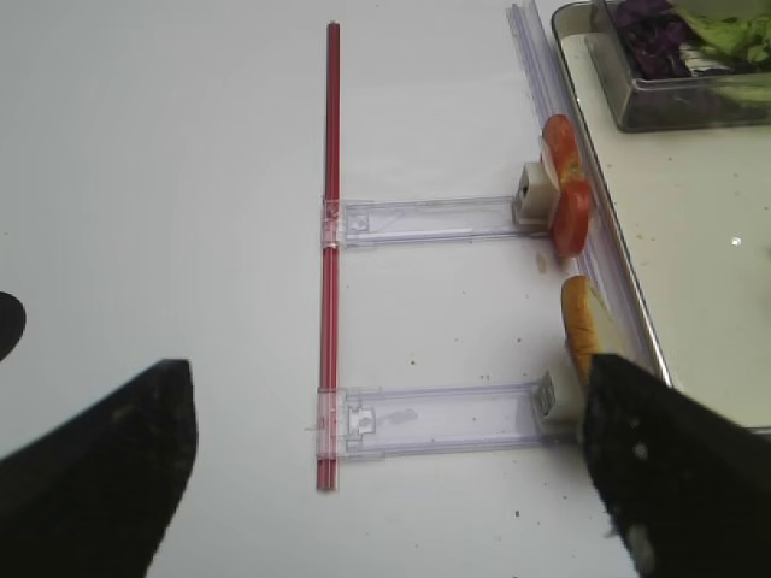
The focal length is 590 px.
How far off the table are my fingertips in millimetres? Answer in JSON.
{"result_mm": 212}
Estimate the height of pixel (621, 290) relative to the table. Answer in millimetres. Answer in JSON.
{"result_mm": 0}
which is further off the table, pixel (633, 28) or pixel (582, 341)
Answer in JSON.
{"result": "pixel (582, 341)"}
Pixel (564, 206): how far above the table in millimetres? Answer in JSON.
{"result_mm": 48}
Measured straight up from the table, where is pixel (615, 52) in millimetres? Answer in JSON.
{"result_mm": 29}
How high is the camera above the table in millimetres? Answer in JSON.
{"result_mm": 329}
